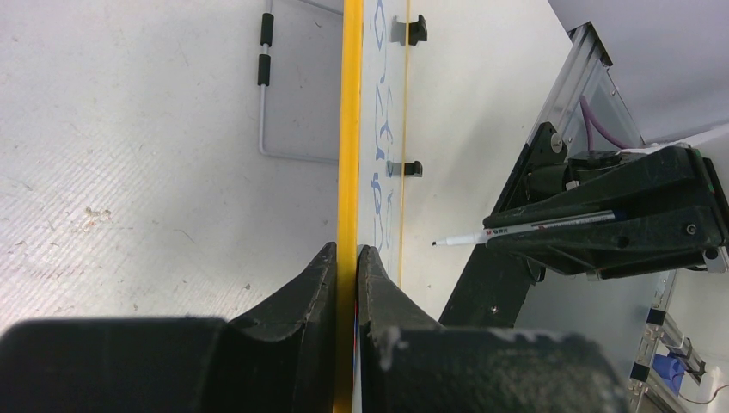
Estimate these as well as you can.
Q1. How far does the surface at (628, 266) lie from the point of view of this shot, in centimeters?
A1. ~25.3 centimeters

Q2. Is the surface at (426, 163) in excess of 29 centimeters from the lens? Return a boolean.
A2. true

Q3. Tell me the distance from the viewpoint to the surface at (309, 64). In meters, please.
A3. ~0.357 meters

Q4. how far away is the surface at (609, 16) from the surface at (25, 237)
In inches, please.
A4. ~30.9 inches

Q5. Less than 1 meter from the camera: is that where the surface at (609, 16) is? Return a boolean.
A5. true

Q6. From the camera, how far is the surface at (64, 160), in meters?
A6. ~0.261 meters

